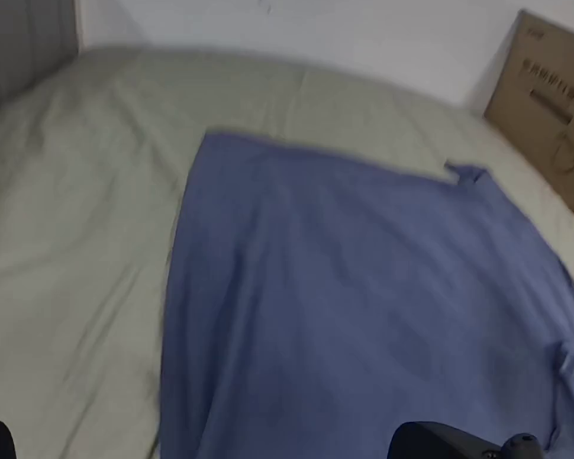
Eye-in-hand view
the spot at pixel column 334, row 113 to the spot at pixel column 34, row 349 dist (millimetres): 667
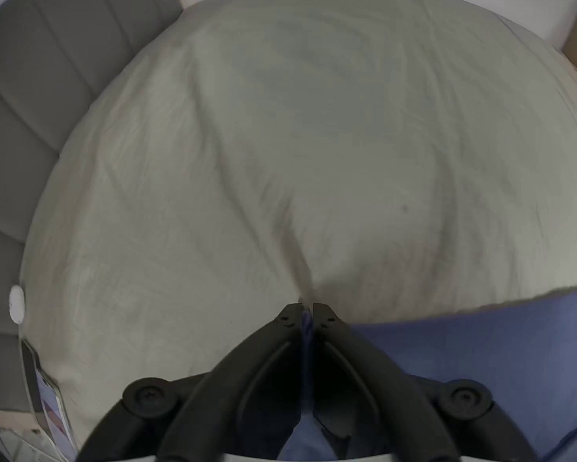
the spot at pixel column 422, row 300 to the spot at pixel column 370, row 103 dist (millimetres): 145
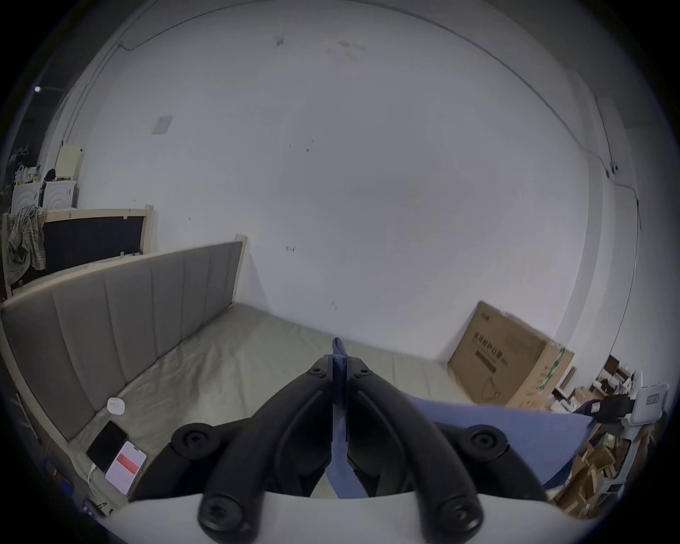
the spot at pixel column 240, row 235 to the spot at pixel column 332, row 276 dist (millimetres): 574
